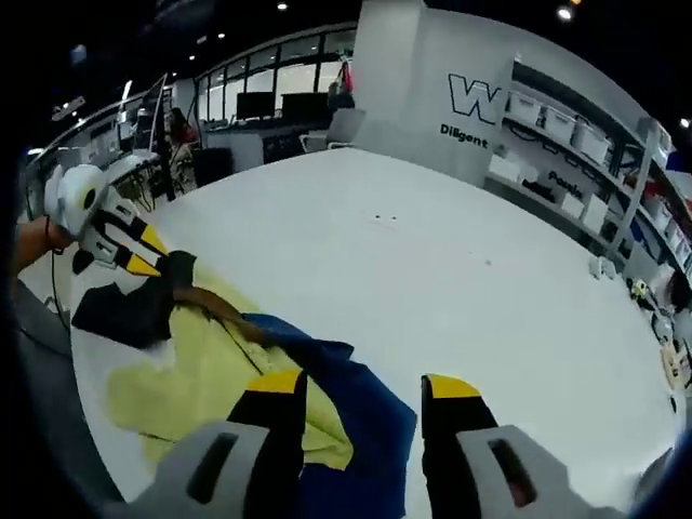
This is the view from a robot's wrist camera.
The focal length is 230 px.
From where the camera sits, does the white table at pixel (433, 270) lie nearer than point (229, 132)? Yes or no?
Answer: yes
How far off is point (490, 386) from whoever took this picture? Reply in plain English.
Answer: Depth: 19.3 cm.
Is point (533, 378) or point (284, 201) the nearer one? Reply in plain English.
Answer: Point (533, 378) is closest.
